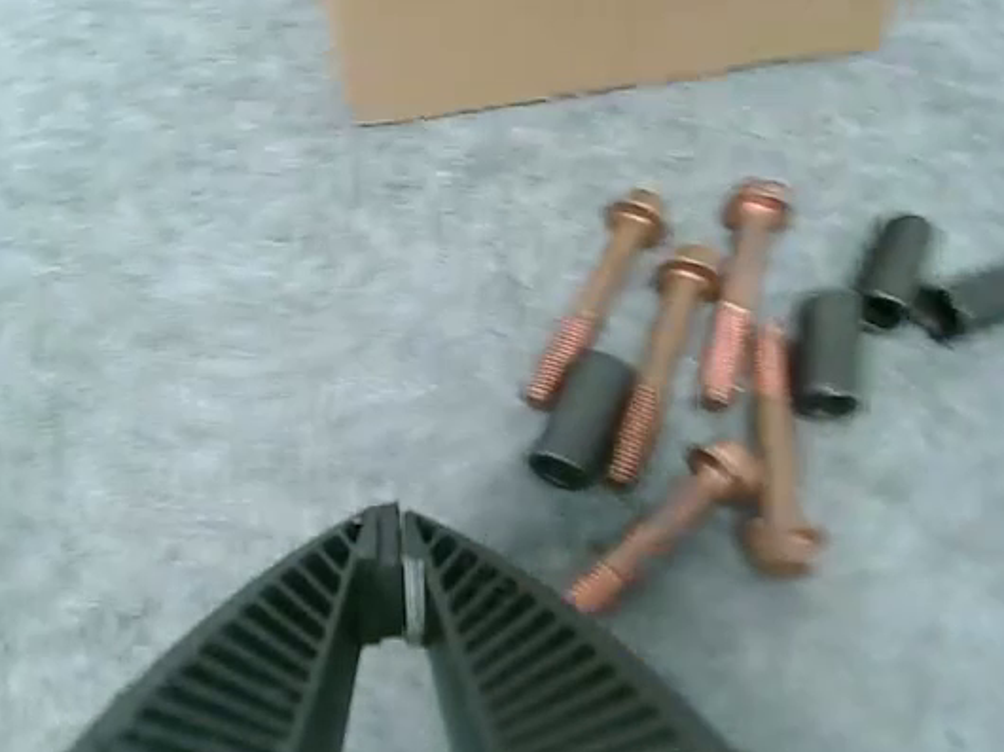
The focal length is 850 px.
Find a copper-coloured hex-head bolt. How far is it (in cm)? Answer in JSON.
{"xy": [637, 214], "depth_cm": 25.0}
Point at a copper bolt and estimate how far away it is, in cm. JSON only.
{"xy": [726, 470], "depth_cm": 20.8}
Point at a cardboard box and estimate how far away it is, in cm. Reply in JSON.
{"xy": [451, 19], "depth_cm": 25.5}
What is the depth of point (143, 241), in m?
0.263
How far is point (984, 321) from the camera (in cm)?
23.2
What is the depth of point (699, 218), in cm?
26.7
